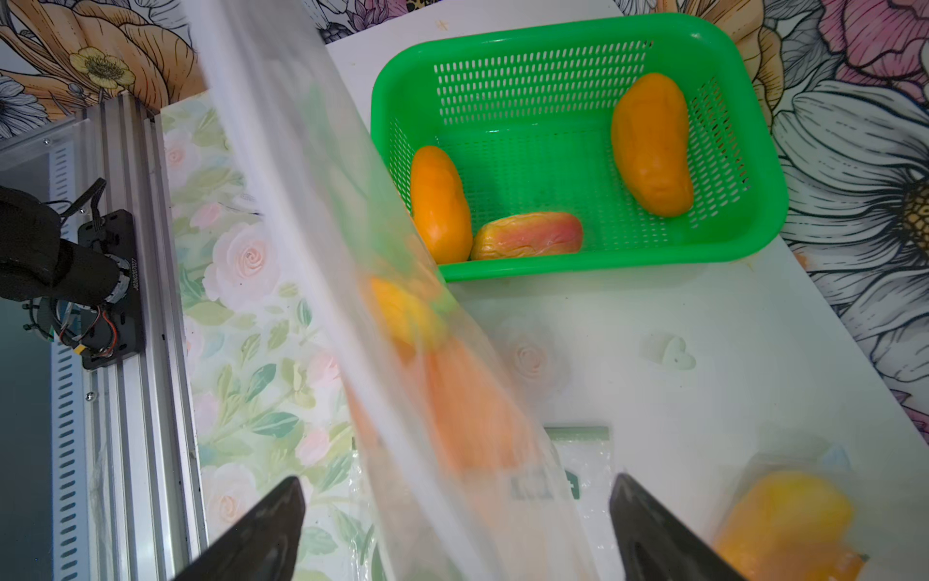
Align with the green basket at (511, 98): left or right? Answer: My answer: right.
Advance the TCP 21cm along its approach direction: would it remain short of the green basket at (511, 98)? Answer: yes
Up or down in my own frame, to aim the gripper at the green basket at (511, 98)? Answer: Move the gripper up.
